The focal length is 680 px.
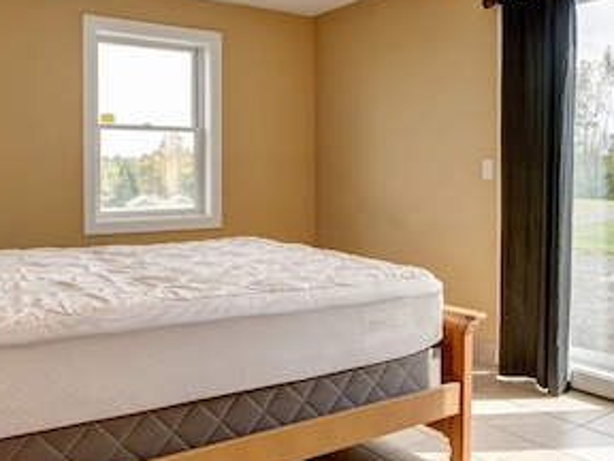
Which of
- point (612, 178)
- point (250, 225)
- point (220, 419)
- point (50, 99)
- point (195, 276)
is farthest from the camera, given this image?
point (250, 225)

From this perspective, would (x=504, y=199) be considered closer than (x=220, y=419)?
No

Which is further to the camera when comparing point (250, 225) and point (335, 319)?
point (250, 225)

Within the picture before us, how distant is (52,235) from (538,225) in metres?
2.89

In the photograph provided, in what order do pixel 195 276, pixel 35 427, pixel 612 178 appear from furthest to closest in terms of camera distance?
pixel 612 178 → pixel 195 276 → pixel 35 427

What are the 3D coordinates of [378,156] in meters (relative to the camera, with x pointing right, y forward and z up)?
(0.50, 4.75, 0.50)

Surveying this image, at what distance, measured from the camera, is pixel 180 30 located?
15.3ft

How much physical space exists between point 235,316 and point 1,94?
2791 millimetres

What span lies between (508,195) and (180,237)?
225 cm

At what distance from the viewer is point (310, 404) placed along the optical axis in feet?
7.29

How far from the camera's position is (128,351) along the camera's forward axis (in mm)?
1851

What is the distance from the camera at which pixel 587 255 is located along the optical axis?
11.7 ft

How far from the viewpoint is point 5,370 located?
167 centimetres

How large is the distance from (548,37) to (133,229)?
9.17ft

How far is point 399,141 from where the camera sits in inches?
180

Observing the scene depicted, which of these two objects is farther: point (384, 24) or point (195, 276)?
point (384, 24)

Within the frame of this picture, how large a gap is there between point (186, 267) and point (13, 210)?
6.39ft

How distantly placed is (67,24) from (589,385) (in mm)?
3673

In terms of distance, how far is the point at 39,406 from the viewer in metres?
1.71

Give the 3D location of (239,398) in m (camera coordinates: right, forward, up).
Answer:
(-0.21, 2.07, -0.52)

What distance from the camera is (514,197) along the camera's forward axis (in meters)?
3.73

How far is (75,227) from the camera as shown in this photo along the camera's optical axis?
172 inches

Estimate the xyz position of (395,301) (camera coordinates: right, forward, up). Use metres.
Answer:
(0.32, 2.41, -0.26)
